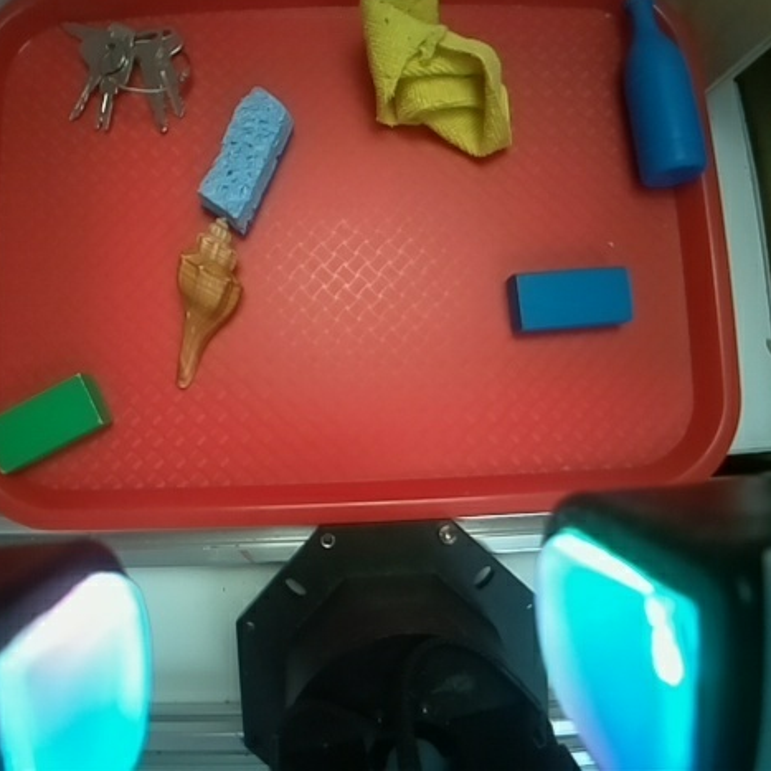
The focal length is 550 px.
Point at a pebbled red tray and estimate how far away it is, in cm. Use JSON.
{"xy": [368, 390], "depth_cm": 28.8}
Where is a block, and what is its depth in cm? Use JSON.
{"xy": [68, 411], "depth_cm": 27.7}
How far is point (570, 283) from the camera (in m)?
0.278
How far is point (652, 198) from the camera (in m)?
0.295
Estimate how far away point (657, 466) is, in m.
0.284
